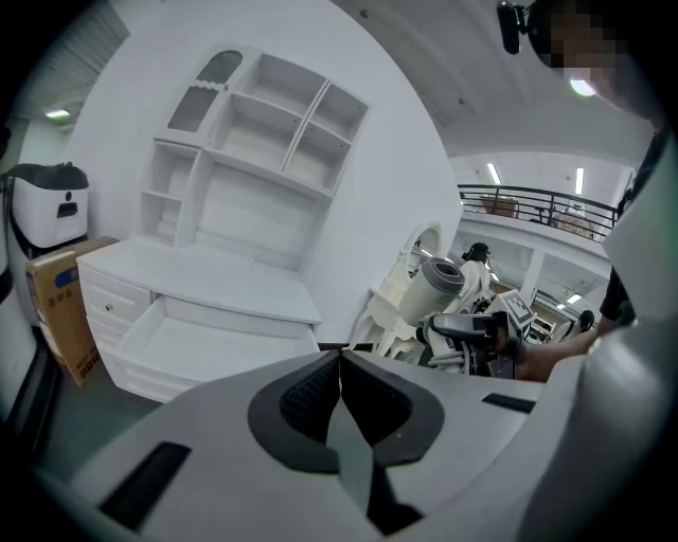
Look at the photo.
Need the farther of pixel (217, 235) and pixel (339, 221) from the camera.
Pixel (339, 221).
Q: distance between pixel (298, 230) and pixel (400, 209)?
Roughly 35.3 inches.
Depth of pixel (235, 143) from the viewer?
Roughly 27.1 inches.
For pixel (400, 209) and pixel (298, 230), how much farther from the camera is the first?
Roughly 10.7 inches.
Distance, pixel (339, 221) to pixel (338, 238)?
Roughly 4.8 inches.
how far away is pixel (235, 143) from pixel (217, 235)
Roughly 22.3 inches.
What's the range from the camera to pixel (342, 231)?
Roughly 44.9 inches.
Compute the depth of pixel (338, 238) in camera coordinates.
Roughly 45.1 inches.
